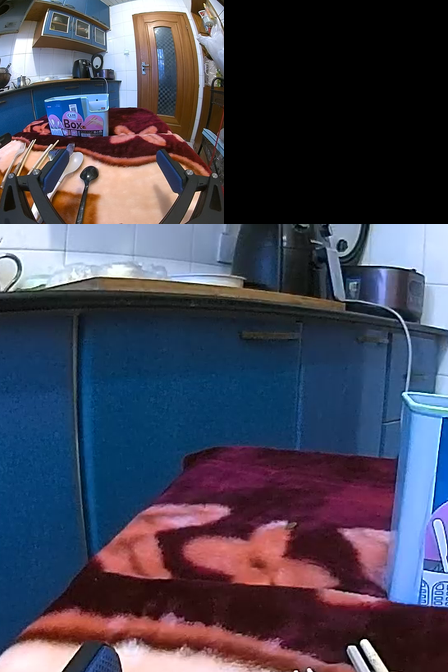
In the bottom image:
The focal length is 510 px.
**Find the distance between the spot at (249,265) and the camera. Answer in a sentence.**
In this image, the depth of the spot at (249,265) is roughly 1.23 m.

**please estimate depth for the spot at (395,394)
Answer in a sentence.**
From the lens, the spot at (395,394) is about 1.27 m away.

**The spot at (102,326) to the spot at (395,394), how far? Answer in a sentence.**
The spot at (102,326) and the spot at (395,394) sit about 0.89 m from each other.

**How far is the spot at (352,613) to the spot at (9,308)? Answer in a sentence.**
The spot at (9,308) lies at a distance from the spot at (352,613) of about 0.47 m.

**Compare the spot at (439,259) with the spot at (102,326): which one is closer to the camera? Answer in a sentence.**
Between the spot at (439,259) and the spot at (102,326), the one that comes first in depth is the spot at (102,326).

